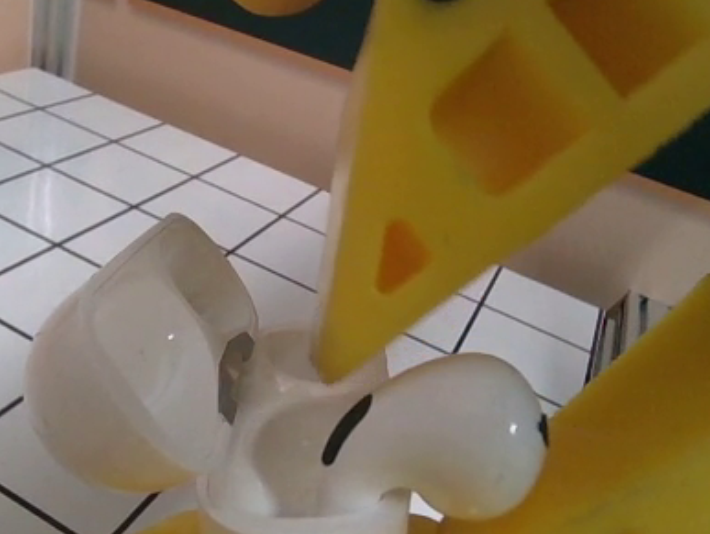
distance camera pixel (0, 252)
20.0 in
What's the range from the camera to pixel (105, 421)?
2.4 in
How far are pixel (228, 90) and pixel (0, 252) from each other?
15.6 in
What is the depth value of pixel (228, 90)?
32.9 in
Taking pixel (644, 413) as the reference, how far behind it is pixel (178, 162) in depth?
25.7 in
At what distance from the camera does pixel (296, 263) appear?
24.3 in
